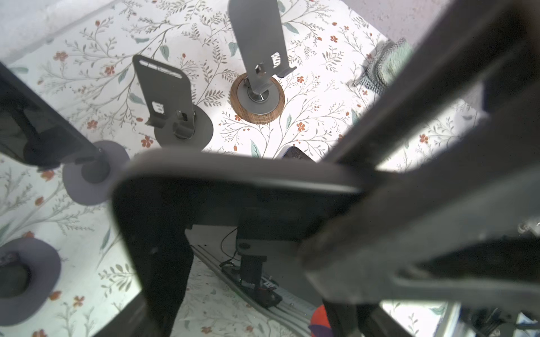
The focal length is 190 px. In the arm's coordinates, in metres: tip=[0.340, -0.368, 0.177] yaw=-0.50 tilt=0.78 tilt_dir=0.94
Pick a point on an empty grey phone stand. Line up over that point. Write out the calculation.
Empty grey phone stand: at (173, 102)
Spot straight below the gripper: (241, 246)
Offset right in the image ~ -0.082 m
Offset up in the image ~ 0.146 m
Image right, in the arm's axes = (cos(yaw), sin(yaw)) = (cos(-0.50), sin(-0.50)) = (0.878, -0.479)
Image up, in the arm's axes = (-sin(yaw), cos(yaw)) = (0.479, 0.878)
Move = offset right * image right + offset up * image up = -0.082 * (0.878, -0.479) + 0.146 * (0.479, 0.878) = (-0.002, 0.167) m
Target = tip + move = (0.340, -0.368) + (-0.002, 0.167) = (0.338, -0.201) m
Distance to move = sqrt((-0.002)**2 + 0.167**2) = 0.167 m
Lined up before the move (within 0.02 m)? 0.167 >= 0.02, so no
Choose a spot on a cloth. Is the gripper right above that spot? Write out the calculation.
Cloth: at (388, 64)
Spot straight below the gripper: (241, 246)
Offset right in the image ~ 0.270 m
Offset up in the image ~ 0.300 m
Image right, in the arm's axes = (cos(yaw), sin(yaw)) = (cos(-0.50), sin(-0.50)) = (0.878, -0.479)
Image up, in the arm's axes = (-sin(yaw), cos(yaw)) = (0.479, 0.878)
Move = offset right * image right + offset up * image up = 0.270 * (0.878, -0.479) + 0.300 * (0.479, 0.878) = (0.381, 0.134) m
Target = tip + move = (0.340, -0.368) + (0.381, 0.134) = (0.721, -0.234) m
Distance to move = sqrt(0.381**2 + 0.134**2) = 0.404 m
Lined up (within 0.02 m)? 0.404 >= 0.02, so no
